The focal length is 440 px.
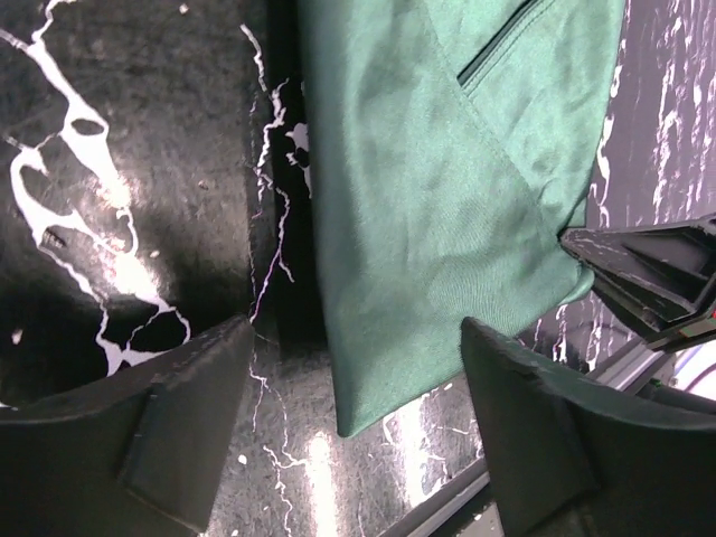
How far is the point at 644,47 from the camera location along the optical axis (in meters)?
0.335

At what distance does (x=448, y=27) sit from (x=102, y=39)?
137 millimetres

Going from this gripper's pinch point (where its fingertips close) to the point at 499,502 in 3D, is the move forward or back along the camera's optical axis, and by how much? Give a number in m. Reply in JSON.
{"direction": "back", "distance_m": 0.035}

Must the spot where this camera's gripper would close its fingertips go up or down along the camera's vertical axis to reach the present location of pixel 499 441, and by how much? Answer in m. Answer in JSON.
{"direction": "down", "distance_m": 0.025}

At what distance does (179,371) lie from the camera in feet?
0.312

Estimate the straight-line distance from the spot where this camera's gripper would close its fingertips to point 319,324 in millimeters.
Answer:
29

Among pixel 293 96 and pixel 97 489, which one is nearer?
pixel 97 489

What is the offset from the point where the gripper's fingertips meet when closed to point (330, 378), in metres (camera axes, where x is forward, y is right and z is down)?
(0.033, -0.010, 0.025)

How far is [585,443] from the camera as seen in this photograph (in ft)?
0.240

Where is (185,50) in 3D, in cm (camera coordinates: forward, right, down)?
(12.5, -5.1, -6.4)

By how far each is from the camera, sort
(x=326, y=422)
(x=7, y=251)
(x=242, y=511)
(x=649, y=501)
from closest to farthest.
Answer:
1. (x=649, y=501)
2. (x=7, y=251)
3. (x=242, y=511)
4. (x=326, y=422)

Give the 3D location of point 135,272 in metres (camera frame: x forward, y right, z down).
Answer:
(0.127, -0.065, 0.000)

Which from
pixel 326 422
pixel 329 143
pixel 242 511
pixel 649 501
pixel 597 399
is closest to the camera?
pixel 649 501

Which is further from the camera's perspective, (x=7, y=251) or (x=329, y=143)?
(x=329, y=143)

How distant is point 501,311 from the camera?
241mm

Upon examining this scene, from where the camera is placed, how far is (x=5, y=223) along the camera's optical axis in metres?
0.106

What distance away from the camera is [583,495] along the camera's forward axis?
0.073 meters

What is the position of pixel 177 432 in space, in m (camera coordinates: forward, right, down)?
(0.095, -0.040, 0.035)

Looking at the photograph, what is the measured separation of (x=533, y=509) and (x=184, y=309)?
11.1cm

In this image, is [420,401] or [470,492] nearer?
[420,401]

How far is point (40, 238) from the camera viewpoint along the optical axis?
4.36 inches

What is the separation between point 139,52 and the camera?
11.8 centimetres

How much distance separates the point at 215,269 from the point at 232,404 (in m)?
0.044

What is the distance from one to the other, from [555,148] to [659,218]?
249mm

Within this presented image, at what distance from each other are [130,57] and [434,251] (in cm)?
13.6

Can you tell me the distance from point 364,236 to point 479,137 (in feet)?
0.294

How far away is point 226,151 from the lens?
13.8 cm
